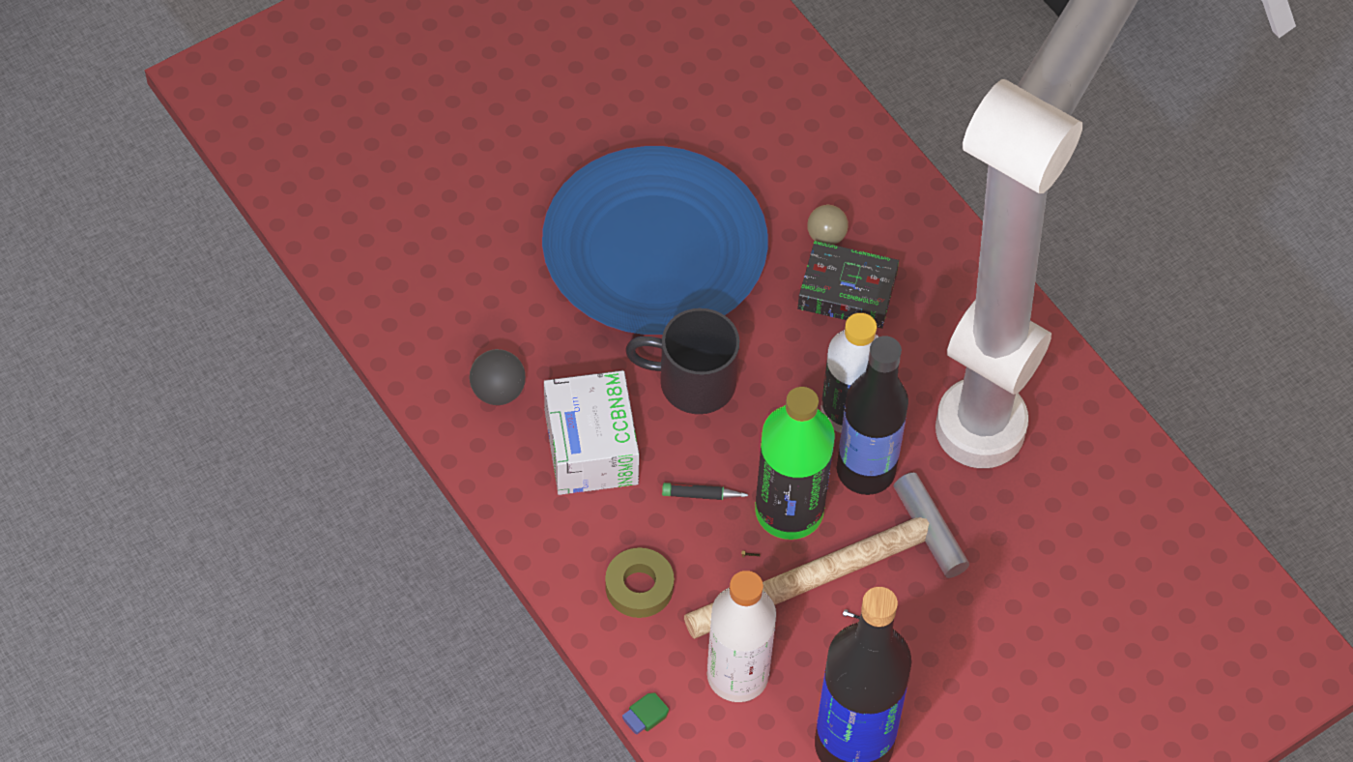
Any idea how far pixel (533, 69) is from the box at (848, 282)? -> They're about 0.44 m apart.
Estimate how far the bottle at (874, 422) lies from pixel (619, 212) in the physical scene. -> Straight line: 0.44 m.
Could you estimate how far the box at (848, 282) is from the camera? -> Close to 3.05 m.
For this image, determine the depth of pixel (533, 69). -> It's about 3.21 m away.
